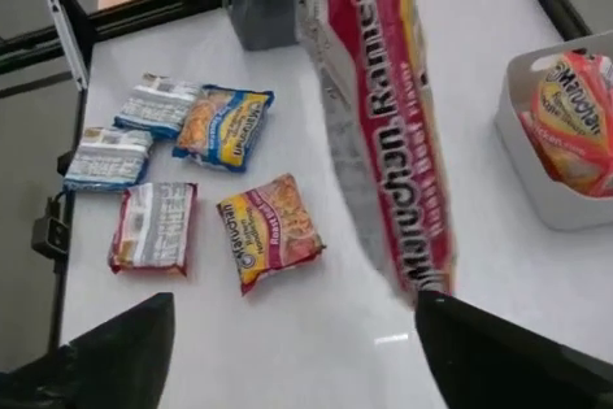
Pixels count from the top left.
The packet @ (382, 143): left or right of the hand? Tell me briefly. Right for the packet @ (382, 143).
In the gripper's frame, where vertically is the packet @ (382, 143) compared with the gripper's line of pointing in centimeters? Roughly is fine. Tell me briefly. A correction of 4 centimeters up.
